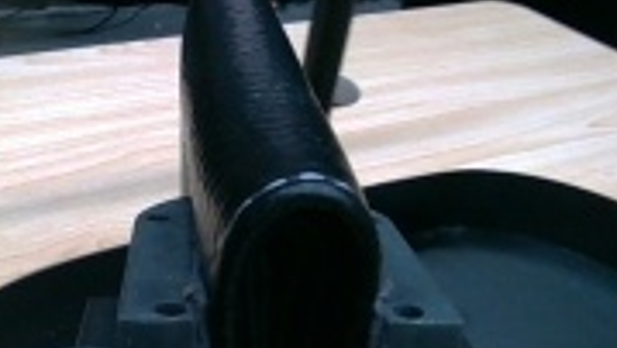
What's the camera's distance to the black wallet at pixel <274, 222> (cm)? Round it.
8 centimeters
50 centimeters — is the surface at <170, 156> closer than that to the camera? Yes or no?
Yes
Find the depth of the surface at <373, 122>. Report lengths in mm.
418 millimeters
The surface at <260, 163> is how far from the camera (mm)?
81 millimeters
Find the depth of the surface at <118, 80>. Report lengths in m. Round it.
0.40 meters
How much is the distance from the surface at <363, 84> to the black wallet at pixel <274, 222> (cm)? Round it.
39 centimeters
